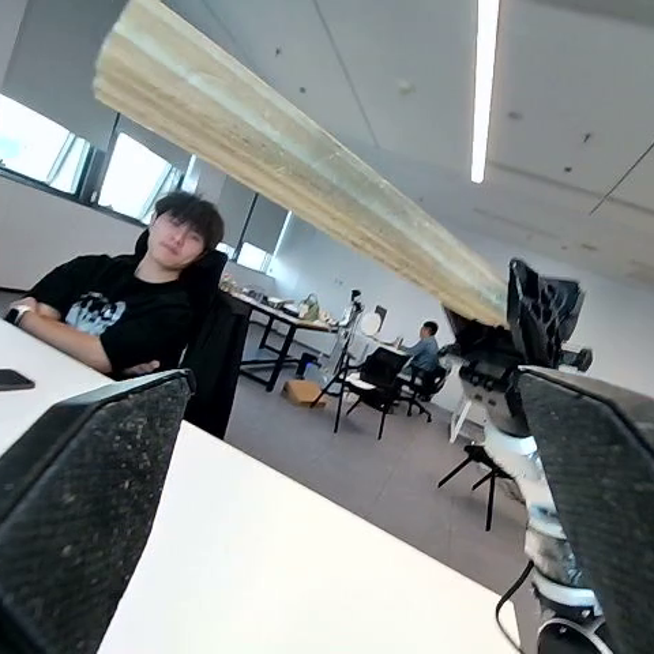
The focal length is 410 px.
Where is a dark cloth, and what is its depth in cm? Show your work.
Location: (141, 319)
Opposite edges: (75, 259), (178, 360)
Size in the image = √((178 − 75)² + (360 − 259)²) = 144 px
Actual size ≈ 38.6 cm
Distance from the camera = focal length × actual size / size in the image = 410 × 38.6 / 144 = 109.9 cm
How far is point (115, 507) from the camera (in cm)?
6.8
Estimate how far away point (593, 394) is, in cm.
7.0
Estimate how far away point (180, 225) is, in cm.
107.7
